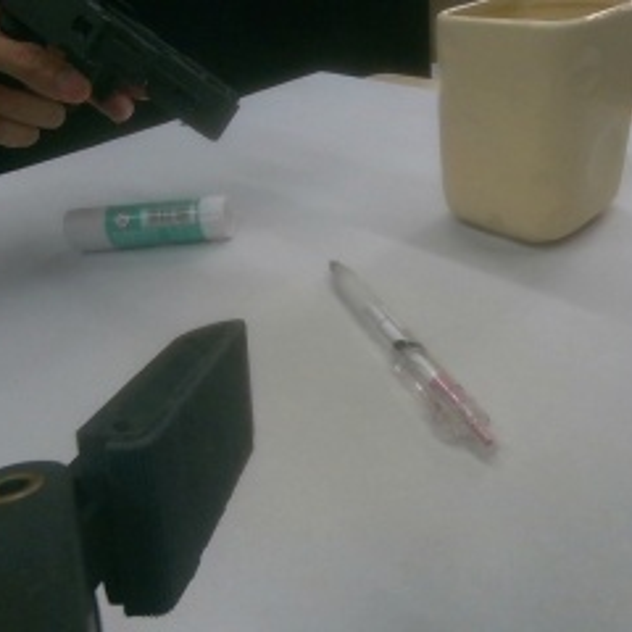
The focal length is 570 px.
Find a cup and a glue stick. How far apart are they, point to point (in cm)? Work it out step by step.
Cup: pixel (538, 59), depth ≈ 25.0 cm
Glue stick: pixel (167, 222), depth ≈ 33.7 cm
Offset across the image ≈ 20.5 cm
Depth offset = 33.7 − 25.0 = 8.7 cm
Total distance = √(offset across the image² + depth offset²) = √(20.5² + 8.7²) = 22.3 cm
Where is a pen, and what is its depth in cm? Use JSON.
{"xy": [454, 409], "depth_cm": 21.8}
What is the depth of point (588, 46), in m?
0.247
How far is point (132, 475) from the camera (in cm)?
6.2
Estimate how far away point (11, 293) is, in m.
0.320
